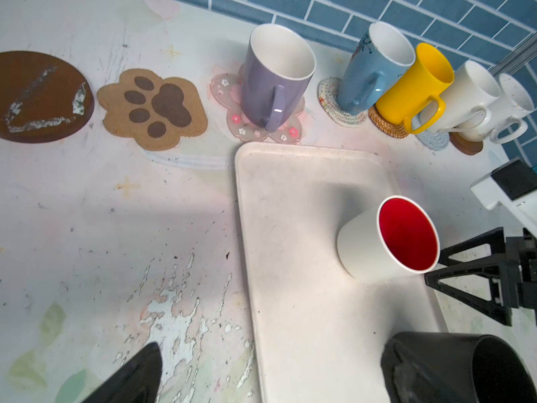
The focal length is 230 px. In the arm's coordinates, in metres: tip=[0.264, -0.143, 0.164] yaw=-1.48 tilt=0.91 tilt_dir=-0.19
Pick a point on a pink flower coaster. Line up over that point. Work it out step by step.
Pink flower coaster: at (285, 132)
Where the gripper would land: (217, 333)
Error right in the picture ≈ 0.081 m
Error up in the picture ≈ 0.259 m
Picture right, in the arm's axes = (cos(yaw), sin(yaw)) = (cos(-1.48), sin(-1.48)) = (0.091, -0.996)
Picture up, in the arm's axes = (-sin(yaw), cos(yaw)) = (0.996, 0.091)
Move = error right · picture right + error up · picture up = 0.081 · (0.091, -0.996) + 0.259 · (0.996, 0.091) = (0.265, -0.057) m
Target = tip + move = (0.264, -0.143) + (0.265, -0.057) = (0.529, -0.200) m
Length of the move = √(0.265² + (-0.057)²) = 0.271 m
Lined up before the move (within 0.02 m)? 0.271 ≥ 0.02, so no
